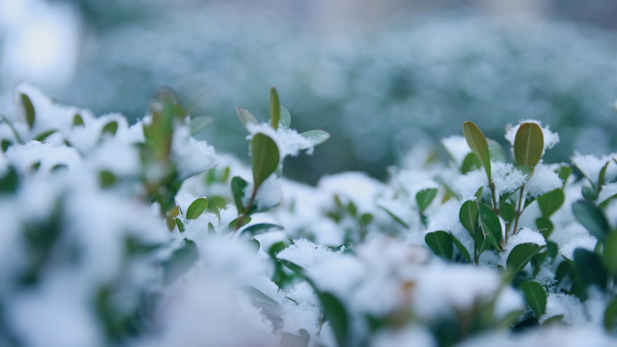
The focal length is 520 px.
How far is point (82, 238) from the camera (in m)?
0.116
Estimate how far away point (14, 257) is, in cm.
11.3
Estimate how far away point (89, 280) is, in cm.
11.3
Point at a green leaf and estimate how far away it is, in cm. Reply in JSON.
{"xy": [478, 145], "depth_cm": 16.8}
